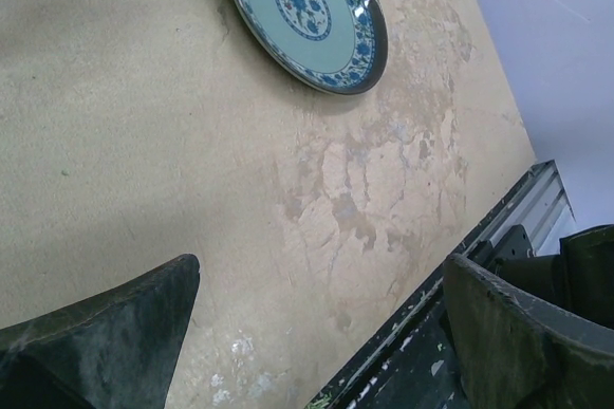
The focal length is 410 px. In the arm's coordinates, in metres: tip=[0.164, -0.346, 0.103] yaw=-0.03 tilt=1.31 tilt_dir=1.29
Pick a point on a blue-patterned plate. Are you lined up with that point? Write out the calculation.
Blue-patterned plate: at (307, 0)
Where the gripper would land, going straight down: (206, 291)
Offset right in the picture ≈ 0.045 m
Offset up in the picture ≈ 0.218 m
Picture right, in the arm's axes = (cos(yaw), sin(yaw)) = (cos(-0.03), sin(-0.03)) = (1.000, -0.030)
Picture up, in the arm's axes = (-sin(yaw), cos(yaw)) = (0.030, 1.000)
Move = offset right × picture right + offset up × picture up = 0.045 × (1.000, -0.030) + 0.218 × (0.030, 1.000) = (0.052, 0.217) m
Target = tip + move = (0.164, -0.346) + (0.052, 0.217) = (0.216, -0.129) m
Length of the move = √(0.052² + 0.217²) = 0.223 m
Lined up (within 0.02 m)? 0.223 ≥ 0.02, so no
